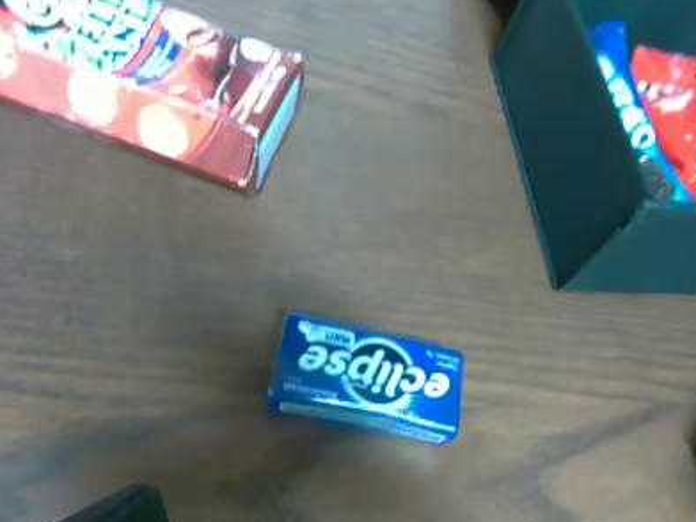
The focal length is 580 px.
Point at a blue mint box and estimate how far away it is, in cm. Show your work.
Position in the image: (363, 377)
Endpoints: (276, 360), (461, 397)
Apparent size = √((461 − 276)² + (397 − 360)²) = 189 px
True size ≈ 7.5 cm
Distance from the camera = focal length × true size / apparent size = 580 × 7.5 / 189 = 23.0 cm
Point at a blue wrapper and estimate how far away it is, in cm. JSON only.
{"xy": [608, 34], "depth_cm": 36.4}
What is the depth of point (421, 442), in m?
0.247
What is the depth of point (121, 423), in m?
0.212
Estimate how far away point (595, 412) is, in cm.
28.4
